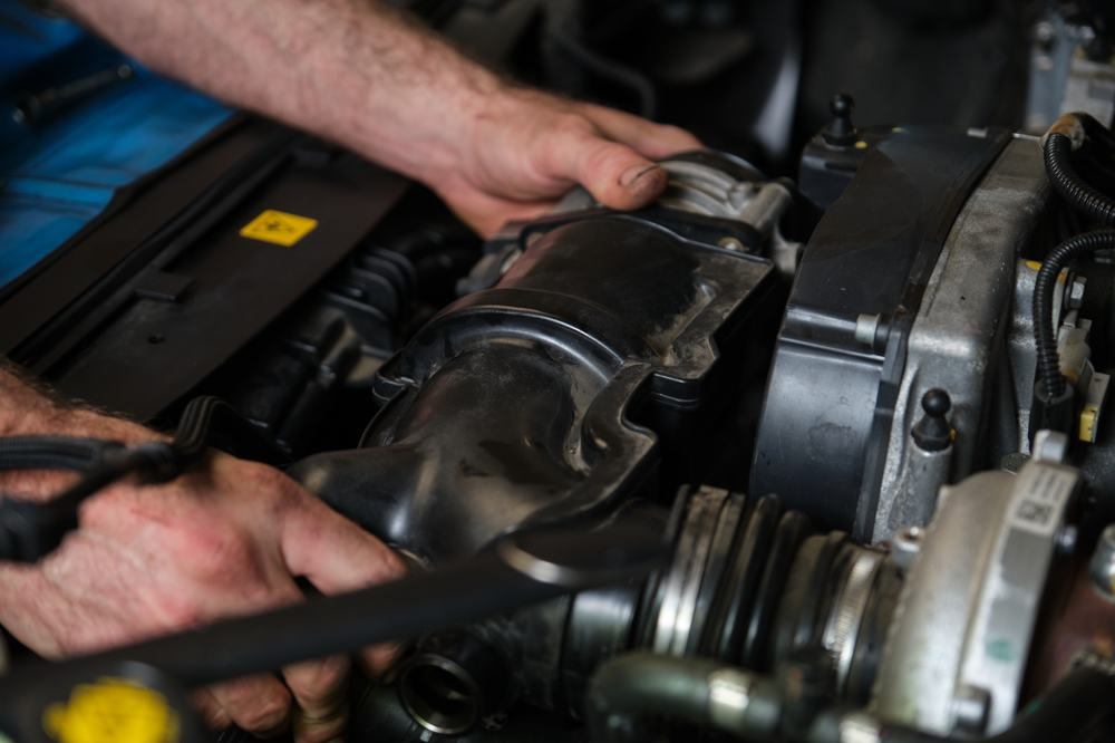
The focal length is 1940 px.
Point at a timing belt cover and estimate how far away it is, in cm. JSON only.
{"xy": [859, 319], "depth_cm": 103.4}
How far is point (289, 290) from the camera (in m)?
1.283
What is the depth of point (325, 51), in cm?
153.9
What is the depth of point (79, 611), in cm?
102.8
